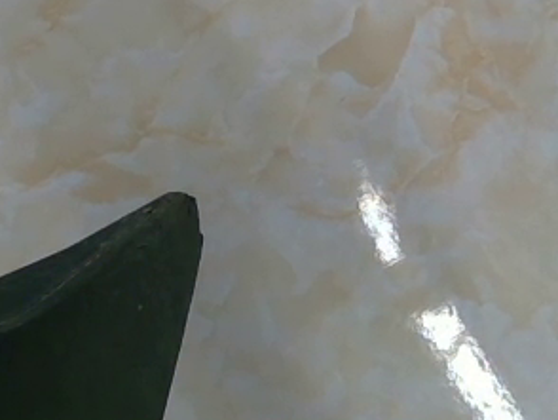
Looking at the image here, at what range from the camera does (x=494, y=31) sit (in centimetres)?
28.8

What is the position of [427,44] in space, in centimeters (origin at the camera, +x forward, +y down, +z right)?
(29.0, -6.6, 6.0)

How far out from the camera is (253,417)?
29.7cm

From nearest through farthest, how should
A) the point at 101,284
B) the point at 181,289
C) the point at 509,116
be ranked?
the point at 101,284 → the point at 181,289 → the point at 509,116

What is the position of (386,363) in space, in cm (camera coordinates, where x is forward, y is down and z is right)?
(29.3, 5.9, 4.2)

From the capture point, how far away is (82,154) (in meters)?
0.299

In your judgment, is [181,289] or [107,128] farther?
[107,128]

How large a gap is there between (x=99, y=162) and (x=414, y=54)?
130 millimetres

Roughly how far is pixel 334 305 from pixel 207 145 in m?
0.079

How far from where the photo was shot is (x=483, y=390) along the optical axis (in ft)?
0.955

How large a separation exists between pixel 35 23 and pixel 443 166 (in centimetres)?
17.0

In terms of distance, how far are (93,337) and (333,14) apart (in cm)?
21.2

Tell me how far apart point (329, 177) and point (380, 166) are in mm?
21

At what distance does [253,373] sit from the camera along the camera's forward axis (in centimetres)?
29.7

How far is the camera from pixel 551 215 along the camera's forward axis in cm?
28.8

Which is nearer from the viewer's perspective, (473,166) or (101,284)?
(101,284)

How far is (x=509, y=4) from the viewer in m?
0.287

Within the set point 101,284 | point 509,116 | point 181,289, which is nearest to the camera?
point 101,284

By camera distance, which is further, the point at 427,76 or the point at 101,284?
the point at 427,76

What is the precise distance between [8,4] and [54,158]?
6.3 cm

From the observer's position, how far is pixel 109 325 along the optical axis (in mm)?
114

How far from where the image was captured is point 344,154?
0.961 feet

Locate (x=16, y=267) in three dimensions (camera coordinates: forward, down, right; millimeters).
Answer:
(302, 20, -97)
